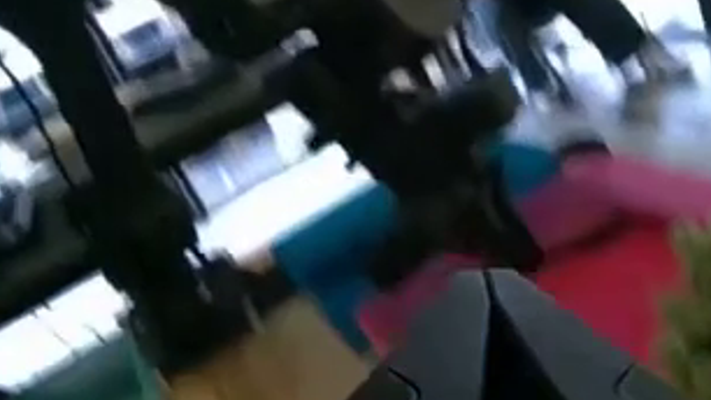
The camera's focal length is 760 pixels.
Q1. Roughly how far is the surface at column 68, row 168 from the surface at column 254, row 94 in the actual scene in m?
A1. 0.48 meters

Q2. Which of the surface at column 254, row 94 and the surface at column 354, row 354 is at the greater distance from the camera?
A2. The surface at column 254, row 94

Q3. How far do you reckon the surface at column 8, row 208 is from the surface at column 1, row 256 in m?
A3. 0.16 meters

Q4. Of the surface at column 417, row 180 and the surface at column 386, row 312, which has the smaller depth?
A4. The surface at column 417, row 180

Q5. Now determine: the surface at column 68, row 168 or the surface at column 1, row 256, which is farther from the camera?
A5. The surface at column 1, row 256

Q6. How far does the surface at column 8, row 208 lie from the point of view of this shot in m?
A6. 1.23 meters

